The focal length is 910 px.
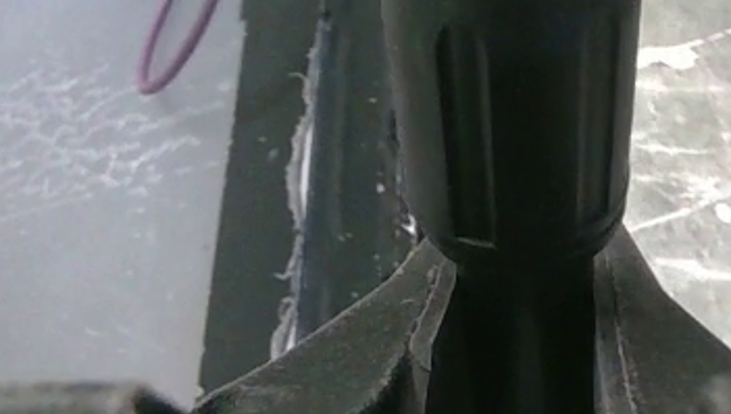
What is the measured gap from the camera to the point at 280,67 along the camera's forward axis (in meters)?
0.526

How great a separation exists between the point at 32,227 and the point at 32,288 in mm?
45

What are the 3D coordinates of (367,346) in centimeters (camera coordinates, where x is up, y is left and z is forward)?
(-1.3, -0.1, 9.2)

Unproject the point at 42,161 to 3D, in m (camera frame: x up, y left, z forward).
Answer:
(0.031, 0.196, 0.624)

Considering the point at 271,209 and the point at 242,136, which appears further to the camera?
the point at 242,136

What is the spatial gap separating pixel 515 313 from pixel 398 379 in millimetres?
27

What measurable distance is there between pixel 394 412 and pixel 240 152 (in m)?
0.445

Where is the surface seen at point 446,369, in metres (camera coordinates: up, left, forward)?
(-0.015, -0.008, 0.086)

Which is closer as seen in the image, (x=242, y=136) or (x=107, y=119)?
(x=242, y=136)

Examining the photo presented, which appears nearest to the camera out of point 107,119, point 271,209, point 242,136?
point 271,209

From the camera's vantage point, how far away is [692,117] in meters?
0.360

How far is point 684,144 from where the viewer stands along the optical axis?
357 mm

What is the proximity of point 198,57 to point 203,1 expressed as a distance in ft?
0.161

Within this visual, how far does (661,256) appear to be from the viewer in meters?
0.342

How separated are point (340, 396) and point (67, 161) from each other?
55.9 cm

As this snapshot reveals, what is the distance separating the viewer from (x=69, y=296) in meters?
0.546

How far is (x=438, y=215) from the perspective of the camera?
98 millimetres

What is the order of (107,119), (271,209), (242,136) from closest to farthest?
(271,209), (242,136), (107,119)

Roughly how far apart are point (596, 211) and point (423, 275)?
0.083 ft

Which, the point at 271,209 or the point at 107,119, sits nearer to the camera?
the point at 271,209

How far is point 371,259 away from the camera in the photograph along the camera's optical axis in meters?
0.429

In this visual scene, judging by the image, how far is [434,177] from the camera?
93 millimetres

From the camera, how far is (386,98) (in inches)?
18.55
